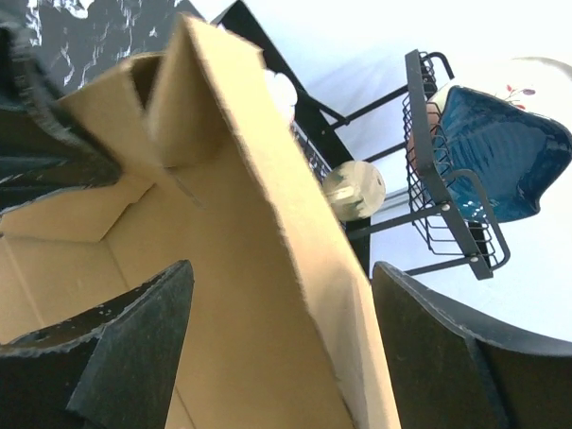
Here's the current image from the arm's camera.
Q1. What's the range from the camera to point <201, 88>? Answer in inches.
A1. 5.3 inches

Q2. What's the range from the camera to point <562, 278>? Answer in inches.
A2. 21.1 inches

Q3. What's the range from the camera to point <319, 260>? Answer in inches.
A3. 5.3 inches

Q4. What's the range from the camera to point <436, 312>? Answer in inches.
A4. 3.6 inches

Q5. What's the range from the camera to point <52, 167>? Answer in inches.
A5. 5.7 inches

